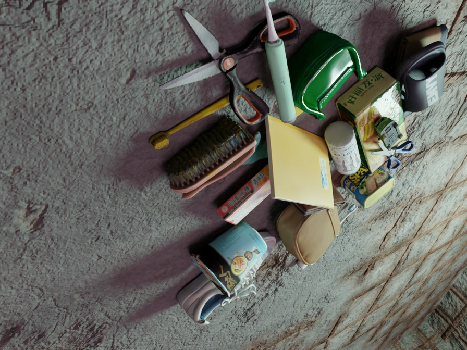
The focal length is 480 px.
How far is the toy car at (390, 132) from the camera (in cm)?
94.4
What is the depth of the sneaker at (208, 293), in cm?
100.8
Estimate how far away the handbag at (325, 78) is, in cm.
77.3
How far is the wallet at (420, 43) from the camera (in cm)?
96.2
